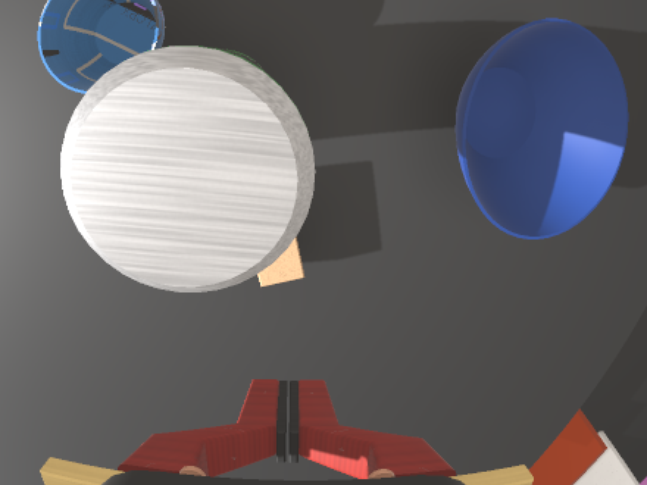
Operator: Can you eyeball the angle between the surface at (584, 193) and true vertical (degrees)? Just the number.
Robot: 20
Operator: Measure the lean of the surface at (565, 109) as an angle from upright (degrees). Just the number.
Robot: 30
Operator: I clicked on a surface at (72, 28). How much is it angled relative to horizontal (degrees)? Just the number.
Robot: 76
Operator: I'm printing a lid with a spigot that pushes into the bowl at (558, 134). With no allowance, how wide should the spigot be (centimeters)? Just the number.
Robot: 10.5
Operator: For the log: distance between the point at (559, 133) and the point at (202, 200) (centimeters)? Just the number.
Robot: 21.8
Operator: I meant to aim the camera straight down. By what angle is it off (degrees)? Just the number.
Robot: 28
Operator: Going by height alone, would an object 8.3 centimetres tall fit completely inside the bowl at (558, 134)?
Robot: nope
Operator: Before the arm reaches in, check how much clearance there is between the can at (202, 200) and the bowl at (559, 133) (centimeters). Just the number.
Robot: 7.4
